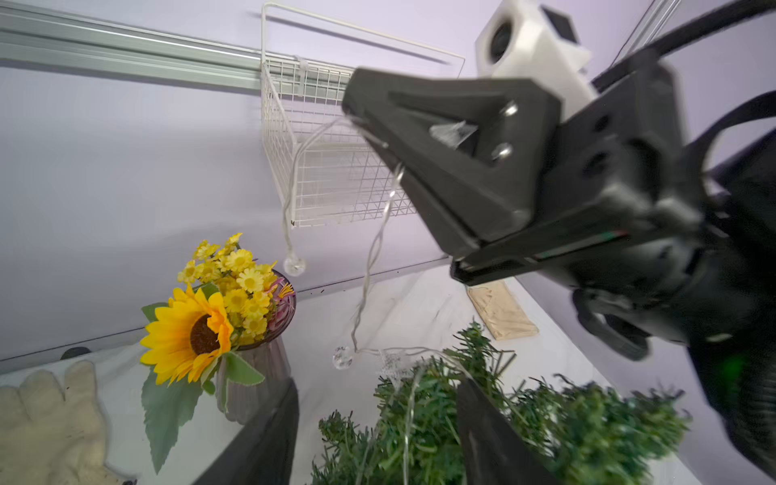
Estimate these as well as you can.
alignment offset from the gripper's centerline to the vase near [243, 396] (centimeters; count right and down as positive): (-17.9, 24.3)
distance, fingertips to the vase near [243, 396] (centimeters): 34.4
